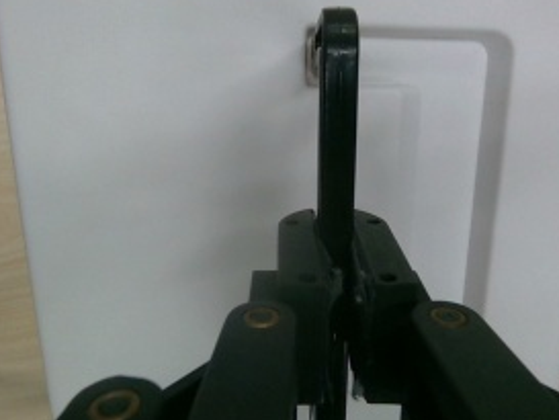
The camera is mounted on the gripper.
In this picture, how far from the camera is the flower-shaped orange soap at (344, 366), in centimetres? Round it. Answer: flower-shaped orange soap not visible
Can you tell how far pixel (201, 181) is from the camera, in centimetres? Round it. Answer: 15
